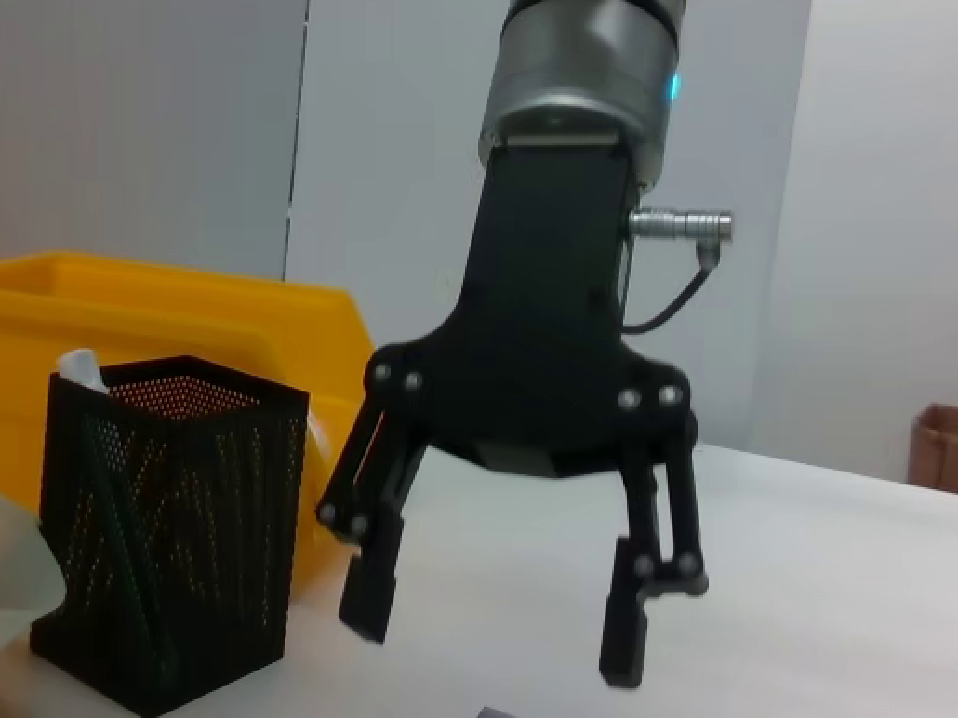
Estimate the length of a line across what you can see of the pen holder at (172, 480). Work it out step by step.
Real span: about 9.5 cm
Edge pixels: (42, 527), (292, 547)
Span in the image = sqrt((292 - 42)^2 + (547 - 527)^2) = 251 px
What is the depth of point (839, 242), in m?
2.576
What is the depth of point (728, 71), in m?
0.861
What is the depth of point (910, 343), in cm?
257.1
